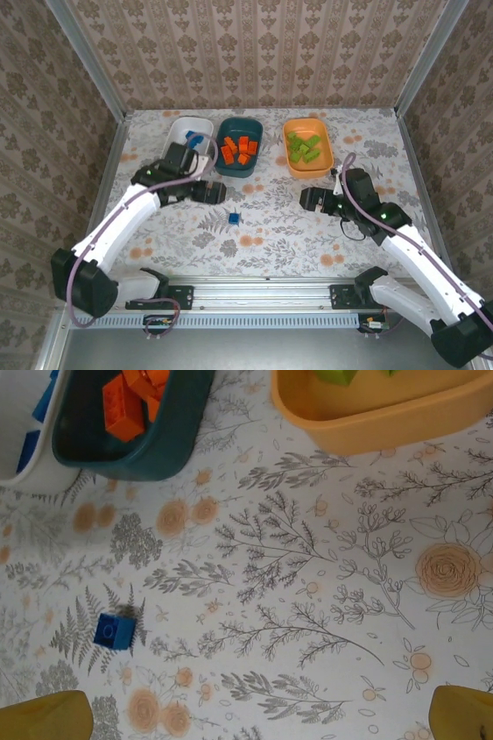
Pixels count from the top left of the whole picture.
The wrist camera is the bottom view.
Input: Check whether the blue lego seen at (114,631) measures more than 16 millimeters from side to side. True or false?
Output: true
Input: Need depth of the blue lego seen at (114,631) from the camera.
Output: 341 millimeters from the camera.
